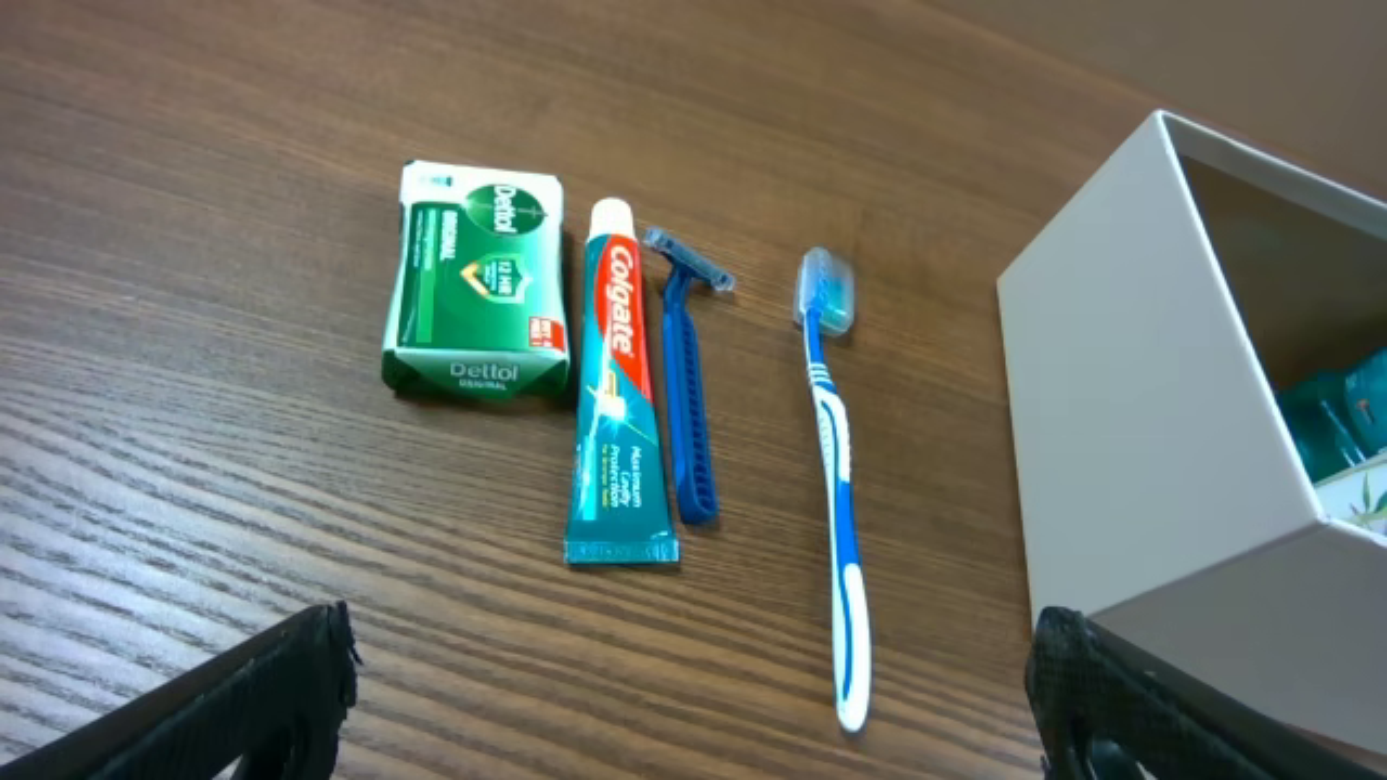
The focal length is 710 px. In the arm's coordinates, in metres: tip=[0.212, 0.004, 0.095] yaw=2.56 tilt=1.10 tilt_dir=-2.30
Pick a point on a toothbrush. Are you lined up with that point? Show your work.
Toothbrush: pixel (826, 271)
Spot straight below the gripper: (573, 758)
Error right in the picture: about 0.086 m
Error up in the picture: about 0.187 m
Picture right, in the arm's axes = (cos(yaw), sin(yaw)) = (cos(2.56), sin(2.56)) = (-0.836, 0.549)
Picture up, in the arm's axes = (-sin(yaw), cos(yaw)) = (-0.549, -0.836)
Move = error right * picture right + error up * picture up = 0.086 * (-0.836, 0.549) + 0.187 * (-0.549, -0.836) = (-0.175, -0.109) m
Goal = tip + move = (0.212, 0.004) + (-0.175, -0.109) = (0.037, -0.105) m
Length of the move = sqrt((-0.175)^2 + (-0.109)^2) = 0.206 m
Lined up (within 0.02 m)? 0.206 >= 0.02, so no
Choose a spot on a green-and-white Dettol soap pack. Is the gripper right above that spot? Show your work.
Green-and-white Dettol soap pack: pixel (473, 328)
Spot straight below the gripper: (573, 758)
Error right in the picture: about -0.046 m
Error up in the picture: about 0.113 m
Picture right, in the arm's axes = (cos(yaw), sin(yaw)) = (cos(2.56), sin(2.56)) = (-0.836, 0.549)
Picture up, in the arm's axes = (-sin(yaw), cos(yaw)) = (-0.549, -0.836)
Move = error right * picture right + error up * picture up = -0.046 * (-0.836, 0.549) + 0.113 * (-0.549, -0.836) = (-0.024, -0.120) m
Goal = tip + move = (0.212, 0.004) + (-0.024, -0.120) = (0.188, -0.116) m
Length of the move = sqrt((-0.024)^2 + (-0.120)^2) = 0.122 m
Lined up (within 0.02 m)? 0.122 >= 0.02, so no
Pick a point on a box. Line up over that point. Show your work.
Box: pixel (1193, 291)
Spot straight below the gripper: (573, 758)
Error right in the picture: about 0.166 m
Error up in the picture: about 0.125 m
Picture right, in the arm's axes = (cos(yaw), sin(yaw)) = (cos(2.56), sin(2.56)) = (-0.836, 0.549)
Picture up, in the arm's axes = (-sin(yaw), cos(yaw)) = (-0.549, -0.836)
Move = error right * picture right + error up * picture up = 0.166 * (-0.836, 0.549) + 0.125 * (-0.549, -0.836) = (-0.207, -0.013) m
Goal = tip + move = (0.212, 0.004) + (-0.207, -0.013) = (0.005, -0.009) m
Length of the move = sqrt((-0.207)^2 + (-0.013)^2) = 0.207 m
Lined up already (within 0.02 m)? 0.207 >= 0.02, so no
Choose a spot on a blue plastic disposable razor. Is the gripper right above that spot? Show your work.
Blue plastic disposable razor: pixel (696, 490)
Spot straight below the gripper: (573, 758)
Error right in the picture: about 0.032 m
Error up in the picture: about 0.079 m
Picture right, in the arm's axes = (cos(yaw), sin(yaw)) = (cos(2.56), sin(2.56)) = (-0.836, 0.549)
Picture up, in the arm's axes = (-sin(yaw), cos(yaw)) = (-0.549, -0.836)
Move = error right * picture right + error up * picture up = 0.032 * (-0.836, 0.549) + 0.079 * (-0.549, -0.836) = (-0.070, -0.048) m
Goal = tip + move = (0.212, 0.004) + (-0.070, -0.048) = (0.142, -0.044) m
Length of the move = sqrt((-0.070)^2 + (-0.048)^2) = 0.085 m
Lined up (within 0.02 m)? 0.085 >= 0.02, so no
